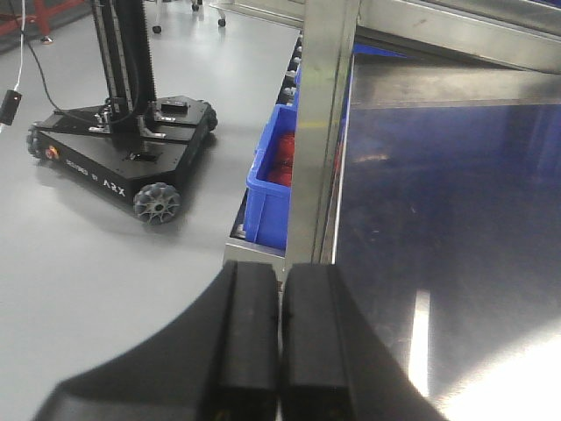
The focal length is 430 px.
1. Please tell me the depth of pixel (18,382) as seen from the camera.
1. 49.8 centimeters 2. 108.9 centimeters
2
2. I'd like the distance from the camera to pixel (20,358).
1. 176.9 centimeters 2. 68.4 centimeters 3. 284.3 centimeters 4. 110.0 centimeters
4
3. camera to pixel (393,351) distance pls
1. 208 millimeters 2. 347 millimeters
1
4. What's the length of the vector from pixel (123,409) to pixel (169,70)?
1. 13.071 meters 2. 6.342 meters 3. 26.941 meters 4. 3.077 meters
4
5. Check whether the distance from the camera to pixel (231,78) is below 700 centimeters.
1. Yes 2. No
1
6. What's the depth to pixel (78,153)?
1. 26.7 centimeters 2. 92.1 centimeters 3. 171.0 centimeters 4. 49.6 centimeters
3
